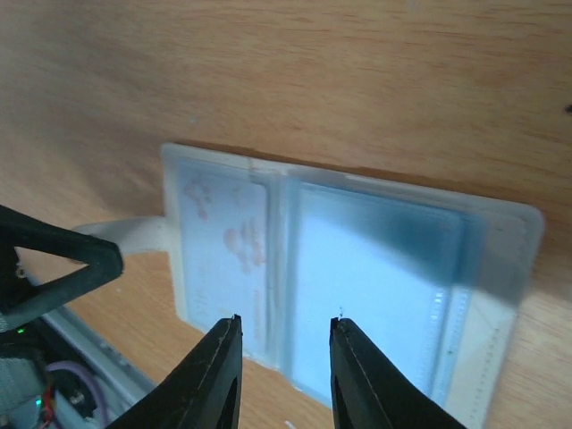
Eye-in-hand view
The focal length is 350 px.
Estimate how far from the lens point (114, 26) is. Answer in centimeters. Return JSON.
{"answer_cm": 17.5}

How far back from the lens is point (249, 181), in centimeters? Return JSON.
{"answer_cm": 14.9}

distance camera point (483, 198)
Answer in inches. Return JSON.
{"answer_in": 4.0}

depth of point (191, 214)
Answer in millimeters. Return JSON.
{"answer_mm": 175}

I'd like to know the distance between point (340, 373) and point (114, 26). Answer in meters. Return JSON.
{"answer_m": 0.189}

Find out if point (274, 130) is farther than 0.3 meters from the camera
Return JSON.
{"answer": false}

